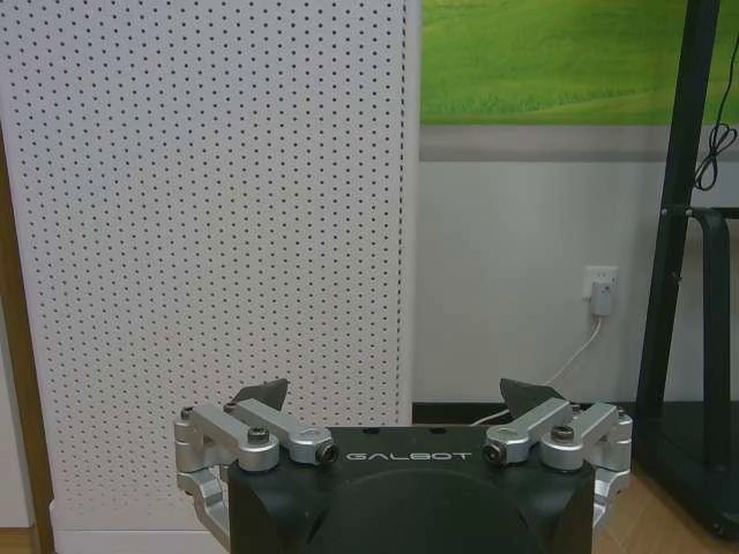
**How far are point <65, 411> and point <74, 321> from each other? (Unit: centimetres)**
14.1

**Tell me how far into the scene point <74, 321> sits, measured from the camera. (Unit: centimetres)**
63.3

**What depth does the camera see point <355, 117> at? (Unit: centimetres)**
57.9

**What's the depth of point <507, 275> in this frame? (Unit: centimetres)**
115.5

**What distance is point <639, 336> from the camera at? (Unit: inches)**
46.5

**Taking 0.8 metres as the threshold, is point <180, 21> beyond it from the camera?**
No

